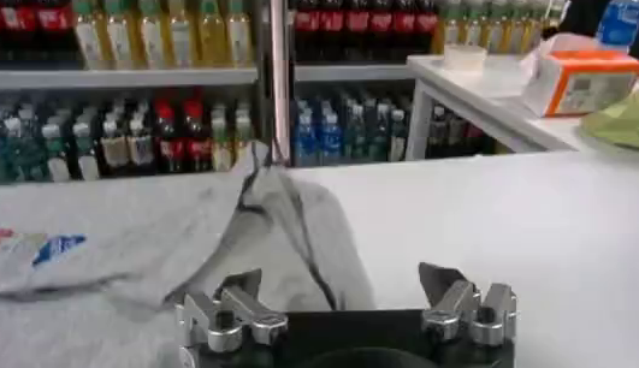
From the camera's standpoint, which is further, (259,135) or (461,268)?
(259,135)

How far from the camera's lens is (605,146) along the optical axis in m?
0.533

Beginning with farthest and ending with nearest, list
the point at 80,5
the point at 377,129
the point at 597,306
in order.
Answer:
the point at 377,129 → the point at 80,5 → the point at 597,306

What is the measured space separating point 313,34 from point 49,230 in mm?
928

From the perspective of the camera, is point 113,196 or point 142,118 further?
point 142,118

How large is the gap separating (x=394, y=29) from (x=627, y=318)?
103.1 centimetres

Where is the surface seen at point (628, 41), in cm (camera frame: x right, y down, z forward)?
(58.0, -26.7, 72.5)

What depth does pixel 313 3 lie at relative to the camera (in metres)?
1.075

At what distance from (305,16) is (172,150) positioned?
1.720 ft

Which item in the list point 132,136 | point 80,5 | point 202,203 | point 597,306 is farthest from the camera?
point 132,136

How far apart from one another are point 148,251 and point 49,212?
11.3cm

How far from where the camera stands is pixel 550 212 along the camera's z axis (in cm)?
37.3

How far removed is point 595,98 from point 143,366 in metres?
0.720

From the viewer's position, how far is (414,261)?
304 mm

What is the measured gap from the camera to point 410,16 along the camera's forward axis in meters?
1.130

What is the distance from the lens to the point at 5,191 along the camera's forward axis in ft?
1.219

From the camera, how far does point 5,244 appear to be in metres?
0.306

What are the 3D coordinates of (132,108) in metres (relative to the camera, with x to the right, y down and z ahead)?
(-0.565, -0.227, 1.227)

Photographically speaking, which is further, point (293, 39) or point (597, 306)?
point (293, 39)

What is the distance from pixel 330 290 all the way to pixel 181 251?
0.389 feet

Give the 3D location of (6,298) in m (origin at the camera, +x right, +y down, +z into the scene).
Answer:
(-0.201, 0.074, 0.259)

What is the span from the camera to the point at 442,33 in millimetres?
1173

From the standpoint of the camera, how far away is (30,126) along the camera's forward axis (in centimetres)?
107.7
